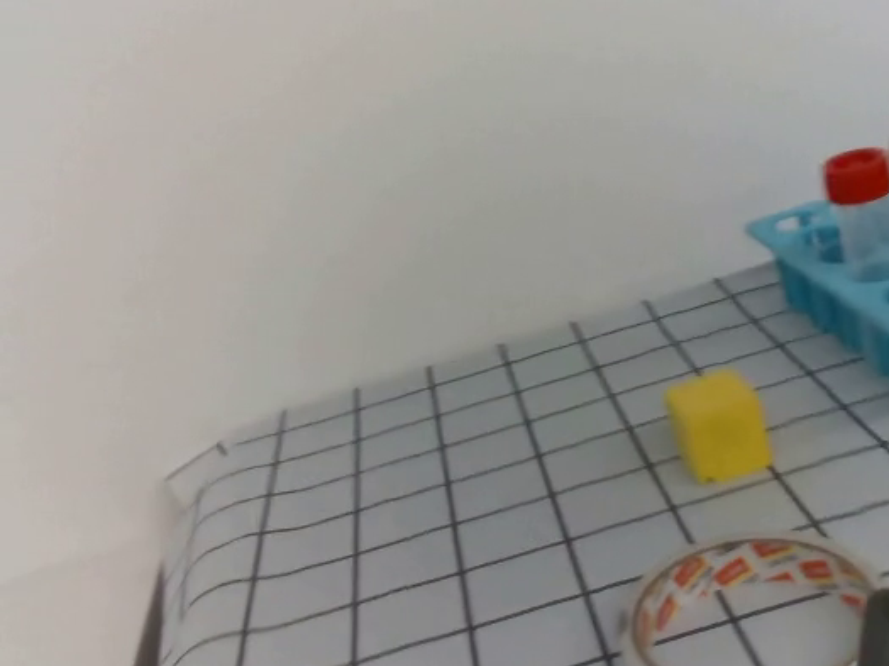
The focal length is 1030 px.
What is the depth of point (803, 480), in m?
0.460
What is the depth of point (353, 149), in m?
0.623
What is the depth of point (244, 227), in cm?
63.4
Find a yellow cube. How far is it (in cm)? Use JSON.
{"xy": [717, 414], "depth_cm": 46.0}
